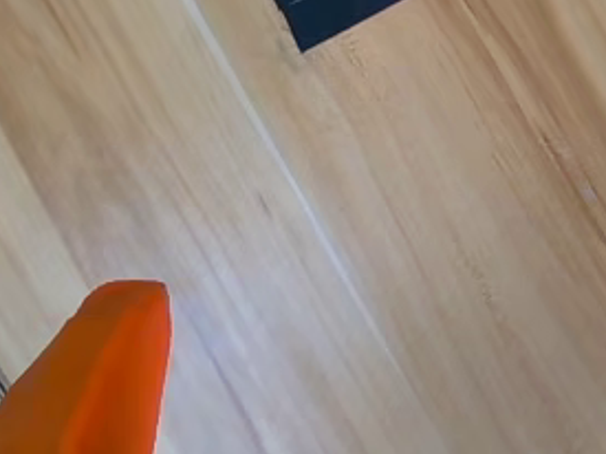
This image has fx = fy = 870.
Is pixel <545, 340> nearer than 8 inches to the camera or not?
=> no
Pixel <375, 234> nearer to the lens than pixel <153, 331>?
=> no
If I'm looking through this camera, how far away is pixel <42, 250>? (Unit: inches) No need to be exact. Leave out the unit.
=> 14
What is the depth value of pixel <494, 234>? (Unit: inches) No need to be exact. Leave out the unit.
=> 13
